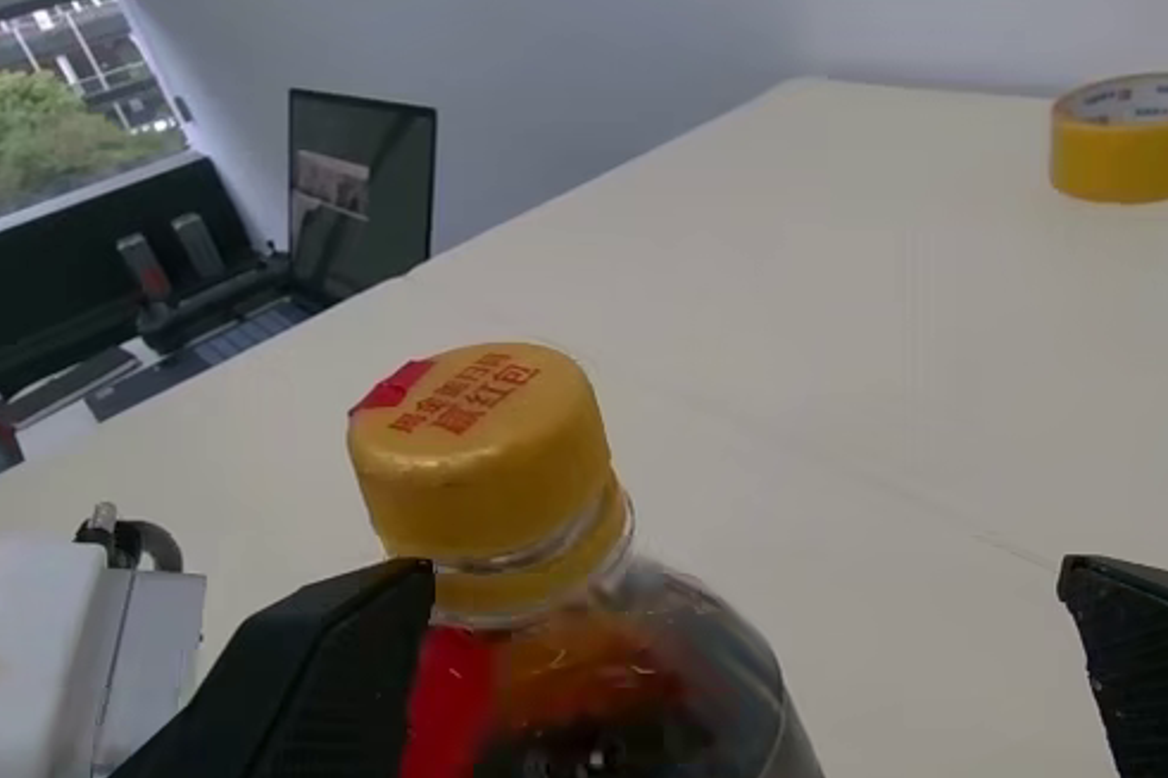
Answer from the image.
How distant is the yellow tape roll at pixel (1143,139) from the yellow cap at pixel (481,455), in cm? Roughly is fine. distance from the yellow cap at pixel (481,455) to the yellow tape roll at pixel (1143,139) is roughly 50 centimetres
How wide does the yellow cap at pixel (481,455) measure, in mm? The yellow cap at pixel (481,455) has a width of 27 millimetres.
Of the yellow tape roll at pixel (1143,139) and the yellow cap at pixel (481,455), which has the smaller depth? Looking at the yellow tape roll at pixel (1143,139) and the yellow cap at pixel (481,455), the camera sits closer to the yellow cap.
